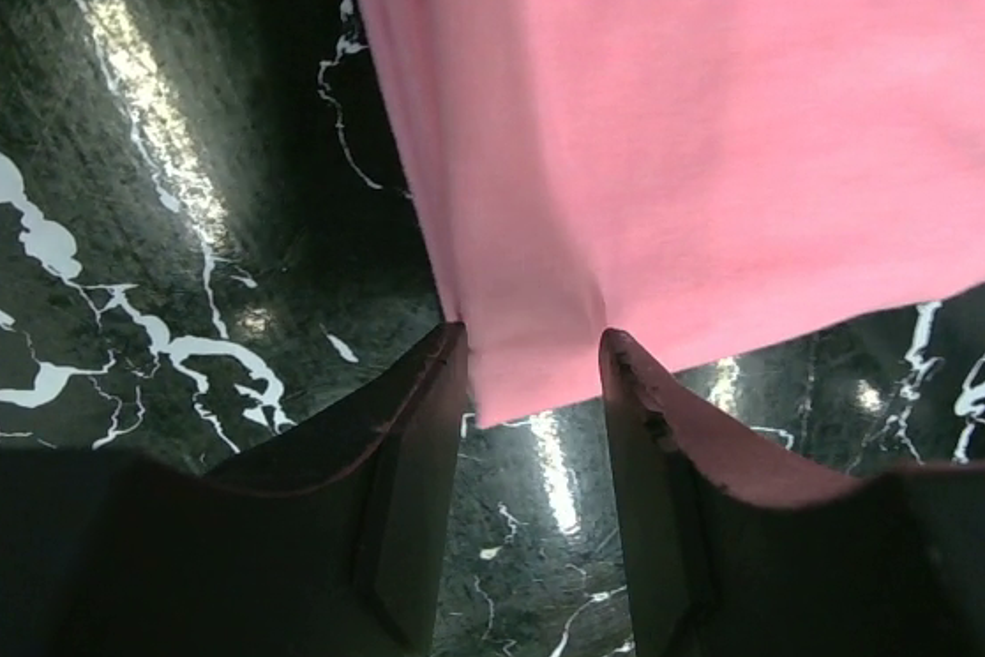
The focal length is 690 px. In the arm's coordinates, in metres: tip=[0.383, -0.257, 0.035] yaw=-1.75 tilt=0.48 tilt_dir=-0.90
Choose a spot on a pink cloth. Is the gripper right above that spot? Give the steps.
Pink cloth: pixel (736, 87)
Where the gripper would land: (530, 337)
Gap right in the image ≈ 0.039 m
Gap up in the image ≈ 0.054 m
Image right, in the arm's axes = (cos(yaw), sin(yaw)) = (cos(-1.75), sin(-1.75)) = (-0.178, -0.984)
Image up, in the arm's axes = (-sin(yaw), cos(yaw)) = (0.984, -0.178)
Move = gap right × image right + gap up × image up = 0.039 × (-0.178, -0.984) + 0.054 × (0.984, -0.178) = (0.046, -0.048) m
Goal = tip + move = (0.383, -0.257) + (0.046, -0.048) = (0.429, -0.305) m
Length of the move = √(0.046² + (-0.048)²) = 0.066 m
Lined up (within 0.02 m)? 0.066 ≥ 0.02, so no
